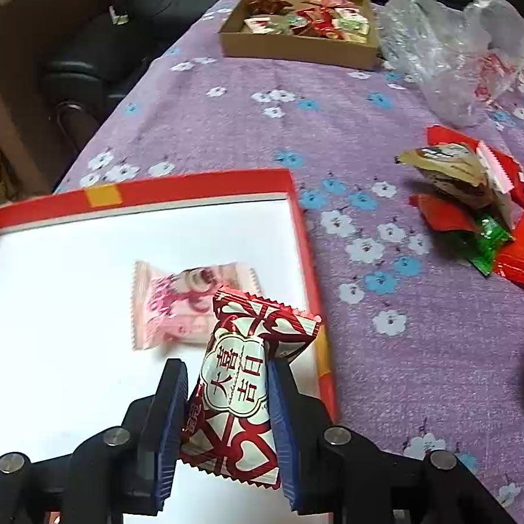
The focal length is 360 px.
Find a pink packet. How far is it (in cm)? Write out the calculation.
Location: (173, 307)
Edge pixels: (195, 343), (196, 267)
Size in the image = sqrt((196 - 195)^2 + (343 - 267)^2) = 76 px
Physical size ≈ 4.2 cm
Distance = focal length * physical size / size in the image = 360 * 4.2 / 76 = 19.9 cm
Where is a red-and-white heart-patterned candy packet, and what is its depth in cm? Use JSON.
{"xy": [228, 441], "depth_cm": 10.7}
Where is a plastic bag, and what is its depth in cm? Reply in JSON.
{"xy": [465, 57], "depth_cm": 30.3}
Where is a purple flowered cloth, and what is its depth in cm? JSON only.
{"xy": [430, 341], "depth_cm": 19.9}
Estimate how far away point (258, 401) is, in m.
0.11
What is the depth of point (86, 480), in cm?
6.1
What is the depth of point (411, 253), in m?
0.23
